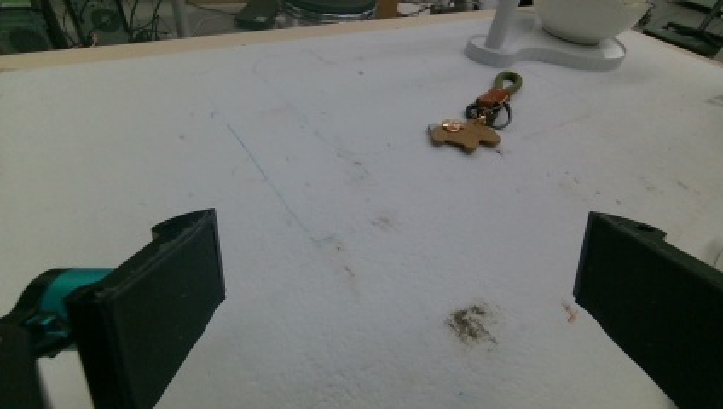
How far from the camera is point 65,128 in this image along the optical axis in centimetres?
24.3

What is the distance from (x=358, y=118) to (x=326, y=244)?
13.4cm

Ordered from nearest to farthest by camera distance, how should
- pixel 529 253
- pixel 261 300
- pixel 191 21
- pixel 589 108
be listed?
pixel 261 300 → pixel 529 253 → pixel 589 108 → pixel 191 21

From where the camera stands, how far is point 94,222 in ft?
0.63

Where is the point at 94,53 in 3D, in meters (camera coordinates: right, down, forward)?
(-0.234, -0.132, 0.322)

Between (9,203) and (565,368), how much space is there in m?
0.29

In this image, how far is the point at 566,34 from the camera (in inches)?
18.25

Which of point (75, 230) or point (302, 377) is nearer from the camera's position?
point (302, 377)

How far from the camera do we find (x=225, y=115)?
0.28 metres

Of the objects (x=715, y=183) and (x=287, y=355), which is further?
(x=715, y=183)

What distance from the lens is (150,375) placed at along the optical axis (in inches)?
2.48

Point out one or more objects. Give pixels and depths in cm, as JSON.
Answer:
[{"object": "small dark stain", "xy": [471, 322], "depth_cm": 17.6}]

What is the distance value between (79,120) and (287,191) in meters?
0.16

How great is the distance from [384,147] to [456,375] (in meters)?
0.17

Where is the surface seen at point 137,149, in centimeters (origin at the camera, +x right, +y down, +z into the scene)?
(-14.5, -3.6, 23.7)

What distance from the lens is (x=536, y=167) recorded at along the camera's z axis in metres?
0.28

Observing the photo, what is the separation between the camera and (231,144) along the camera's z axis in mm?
252

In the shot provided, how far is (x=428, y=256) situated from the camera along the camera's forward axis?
0.20m
